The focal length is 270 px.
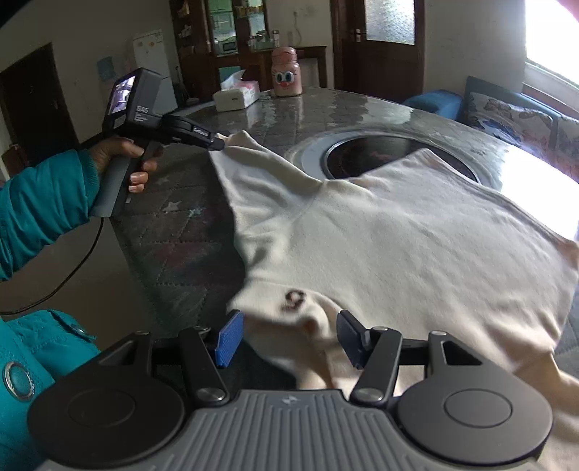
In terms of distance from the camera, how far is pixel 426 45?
132.9 centimetres

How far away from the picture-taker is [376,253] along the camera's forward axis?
8.45 inches

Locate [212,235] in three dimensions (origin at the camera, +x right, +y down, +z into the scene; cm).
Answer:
(-7.6, -1.5, 25.7)

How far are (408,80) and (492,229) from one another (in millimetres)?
2179

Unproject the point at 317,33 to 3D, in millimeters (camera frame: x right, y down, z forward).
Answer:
(253, -1970, 1847)

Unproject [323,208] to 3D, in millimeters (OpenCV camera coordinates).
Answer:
(33, -41, 259)

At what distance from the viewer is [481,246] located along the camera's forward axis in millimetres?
209

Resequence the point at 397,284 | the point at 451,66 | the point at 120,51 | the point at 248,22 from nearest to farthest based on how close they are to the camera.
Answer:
the point at 397,284 < the point at 451,66 < the point at 248,22 < the point at 120,51

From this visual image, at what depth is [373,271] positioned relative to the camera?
0.659 ft

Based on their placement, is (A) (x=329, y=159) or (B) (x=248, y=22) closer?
(A) (x=329, y=159)

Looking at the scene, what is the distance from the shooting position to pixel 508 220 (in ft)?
0.76

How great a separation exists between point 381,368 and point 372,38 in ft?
8.94

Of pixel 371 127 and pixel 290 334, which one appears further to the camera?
pixel 371 127

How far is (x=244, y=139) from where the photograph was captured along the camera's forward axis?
0.40m

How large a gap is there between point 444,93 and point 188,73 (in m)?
3.86

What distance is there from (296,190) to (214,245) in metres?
0.11

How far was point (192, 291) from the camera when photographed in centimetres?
20.9

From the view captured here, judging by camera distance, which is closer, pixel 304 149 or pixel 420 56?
pixel 304 149

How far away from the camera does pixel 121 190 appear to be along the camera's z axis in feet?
0.85

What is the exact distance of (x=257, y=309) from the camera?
0.17m

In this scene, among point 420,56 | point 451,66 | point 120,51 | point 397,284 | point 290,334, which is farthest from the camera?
point 120,51

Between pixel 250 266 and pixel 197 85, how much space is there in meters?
4.40

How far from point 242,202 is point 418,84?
205.9 cm
